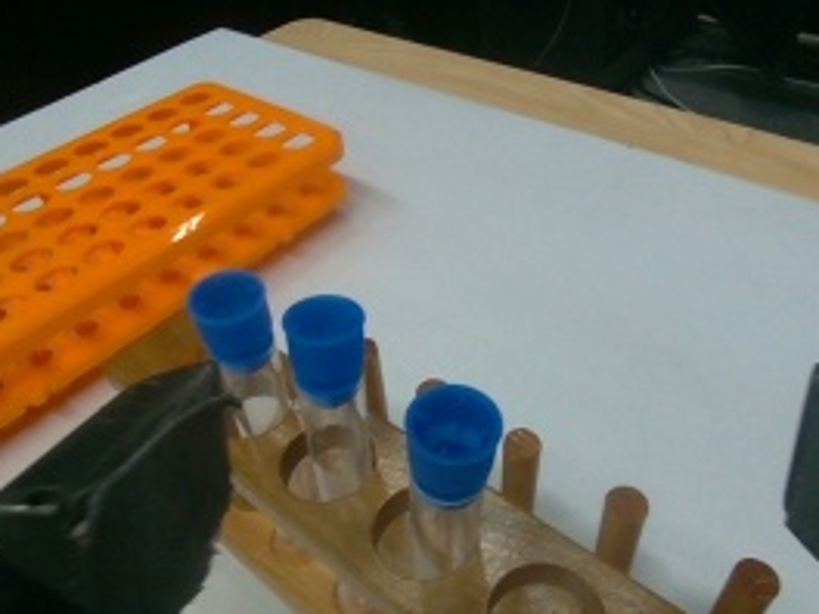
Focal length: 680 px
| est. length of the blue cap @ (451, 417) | 2.1 centimetres |
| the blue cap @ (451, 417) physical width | 1.5 centimetres |
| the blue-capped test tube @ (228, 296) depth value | 14.1 centimetres |
